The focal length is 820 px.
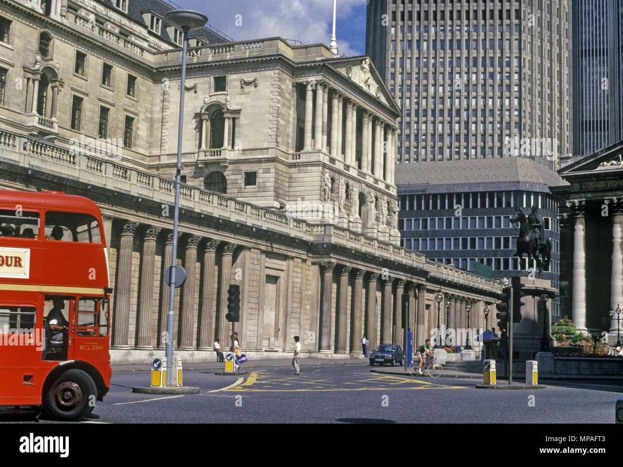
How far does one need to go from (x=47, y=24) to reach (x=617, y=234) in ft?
151

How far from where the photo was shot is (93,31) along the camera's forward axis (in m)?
67.1

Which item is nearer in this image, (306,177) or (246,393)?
(246,393)

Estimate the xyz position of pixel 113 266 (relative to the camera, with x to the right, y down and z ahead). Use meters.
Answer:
(-11.15, 1.87, 46.42)

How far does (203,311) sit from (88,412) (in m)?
36.3

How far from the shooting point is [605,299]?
65910 millimetres

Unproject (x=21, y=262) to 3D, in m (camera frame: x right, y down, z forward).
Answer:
(-6.16, 0.61, 17.51)

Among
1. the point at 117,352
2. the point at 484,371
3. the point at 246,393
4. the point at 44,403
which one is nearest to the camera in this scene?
the point at 44,403

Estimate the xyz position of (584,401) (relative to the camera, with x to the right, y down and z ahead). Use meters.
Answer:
(8.50, 5.23, 25.65)

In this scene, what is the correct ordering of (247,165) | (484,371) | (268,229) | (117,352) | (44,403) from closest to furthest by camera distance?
(44,403) → (484,371) → (117,352) → (268,229) → (247,165)

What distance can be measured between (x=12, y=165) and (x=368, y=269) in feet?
134

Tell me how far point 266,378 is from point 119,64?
44.3 metres

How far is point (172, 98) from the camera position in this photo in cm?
7608

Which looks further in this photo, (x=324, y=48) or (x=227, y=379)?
(x=324, y=48)

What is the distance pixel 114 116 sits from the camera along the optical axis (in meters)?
71.1

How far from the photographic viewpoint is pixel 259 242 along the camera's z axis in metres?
58.8

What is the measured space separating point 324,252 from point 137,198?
933 inches

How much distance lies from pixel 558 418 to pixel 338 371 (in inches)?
1050

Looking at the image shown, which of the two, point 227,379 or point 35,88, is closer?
point 227,379

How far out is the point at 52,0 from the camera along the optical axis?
206ft

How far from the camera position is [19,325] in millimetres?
17382

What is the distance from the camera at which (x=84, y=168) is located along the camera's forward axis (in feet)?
139

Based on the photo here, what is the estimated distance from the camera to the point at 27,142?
39.2 m
